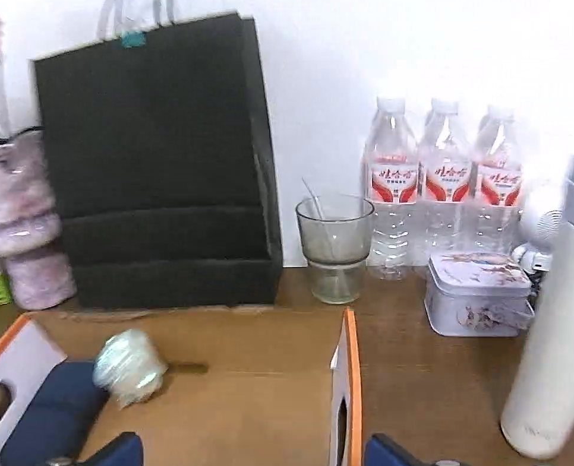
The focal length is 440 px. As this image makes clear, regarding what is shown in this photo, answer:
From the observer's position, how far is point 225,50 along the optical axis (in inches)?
15.27

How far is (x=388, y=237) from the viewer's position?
51.2cm

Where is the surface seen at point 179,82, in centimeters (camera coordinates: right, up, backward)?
(-10.1, 15.2, -41.0)

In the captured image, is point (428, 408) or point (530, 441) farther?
point (428, 408)

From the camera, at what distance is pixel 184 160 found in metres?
0.440

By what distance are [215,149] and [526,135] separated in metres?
0.366

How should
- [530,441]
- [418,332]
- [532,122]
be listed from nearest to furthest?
1. [530,441]
2. [418,332]
3. [532,122]

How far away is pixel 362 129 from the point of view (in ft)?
1.688

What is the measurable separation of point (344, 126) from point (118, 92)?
0.836ft

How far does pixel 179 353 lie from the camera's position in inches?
15.38

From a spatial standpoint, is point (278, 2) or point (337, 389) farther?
point (278, 2)

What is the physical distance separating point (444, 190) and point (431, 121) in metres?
0.082

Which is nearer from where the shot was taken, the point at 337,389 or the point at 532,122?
the point at 337,389

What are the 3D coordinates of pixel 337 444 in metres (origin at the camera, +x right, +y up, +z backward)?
(0.037, -0.143, -0.275)

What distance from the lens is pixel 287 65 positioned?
49.0 centimetres

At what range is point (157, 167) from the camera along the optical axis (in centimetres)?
44.6

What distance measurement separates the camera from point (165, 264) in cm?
48.5

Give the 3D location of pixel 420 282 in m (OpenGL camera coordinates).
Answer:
(0.165, -0.057, -0.528)

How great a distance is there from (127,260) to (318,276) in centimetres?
22.0

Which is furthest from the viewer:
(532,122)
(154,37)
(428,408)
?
(532,122)

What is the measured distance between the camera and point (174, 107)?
420 millimetres

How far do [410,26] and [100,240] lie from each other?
43.2cm

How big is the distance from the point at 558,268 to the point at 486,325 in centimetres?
19.4
